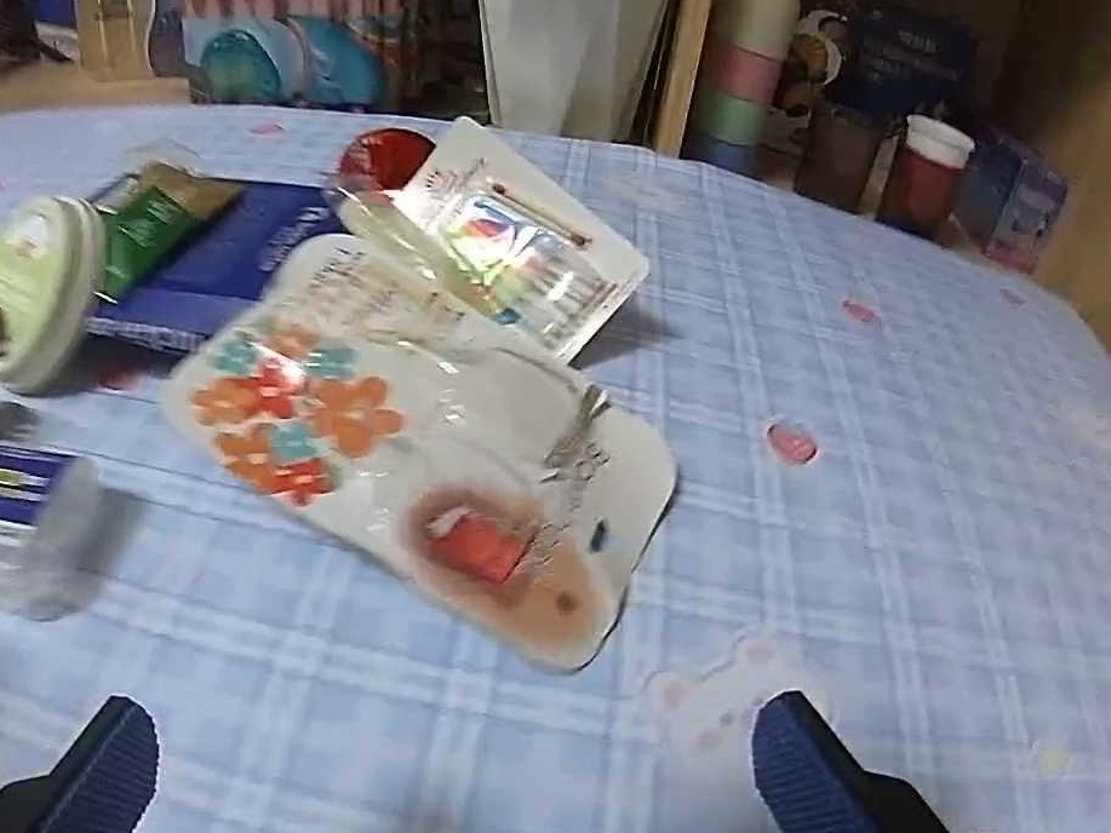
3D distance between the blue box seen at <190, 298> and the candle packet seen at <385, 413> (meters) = 0.100
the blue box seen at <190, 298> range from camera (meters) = 0.275
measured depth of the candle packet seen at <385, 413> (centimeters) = 24.8
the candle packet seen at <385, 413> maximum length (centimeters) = 16.7
